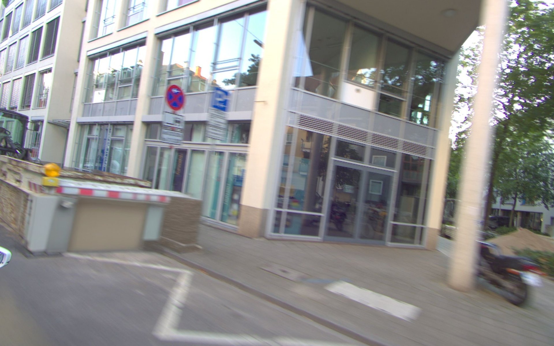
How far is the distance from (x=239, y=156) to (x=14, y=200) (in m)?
5.11

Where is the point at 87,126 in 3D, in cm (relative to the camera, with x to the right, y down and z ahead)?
(-960, -261, 1432)

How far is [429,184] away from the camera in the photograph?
983 cm

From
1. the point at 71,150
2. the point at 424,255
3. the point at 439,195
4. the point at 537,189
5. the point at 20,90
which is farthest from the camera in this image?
the point at 537,189

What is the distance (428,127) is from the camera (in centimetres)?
968

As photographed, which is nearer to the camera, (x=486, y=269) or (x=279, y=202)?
(x=486, y=269)

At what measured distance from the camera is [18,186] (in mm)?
5319

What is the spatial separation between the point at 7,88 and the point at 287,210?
28.6 m

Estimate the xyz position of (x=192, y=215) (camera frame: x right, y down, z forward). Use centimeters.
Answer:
(-279, 108, 922)

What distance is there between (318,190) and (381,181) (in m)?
10.8

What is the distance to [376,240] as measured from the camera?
8983 millimetres

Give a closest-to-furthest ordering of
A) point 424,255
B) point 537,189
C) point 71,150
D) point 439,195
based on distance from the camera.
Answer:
point 424,255, point 439,195, point 71,150, point 537,189

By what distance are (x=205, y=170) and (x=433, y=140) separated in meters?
7.76

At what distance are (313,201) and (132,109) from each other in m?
8.77

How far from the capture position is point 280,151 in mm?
7722

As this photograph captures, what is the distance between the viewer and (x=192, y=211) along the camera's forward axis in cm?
927

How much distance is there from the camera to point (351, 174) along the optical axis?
2125 centimetres

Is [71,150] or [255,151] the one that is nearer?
[255,151]

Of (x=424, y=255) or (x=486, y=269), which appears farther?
(x=424, y=255)

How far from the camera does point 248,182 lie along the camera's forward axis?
7739mm

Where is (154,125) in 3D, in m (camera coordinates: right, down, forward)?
(-5.08, -2.17, 11.66)

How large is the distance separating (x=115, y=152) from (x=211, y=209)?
669 centimetres

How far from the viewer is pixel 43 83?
18813mm
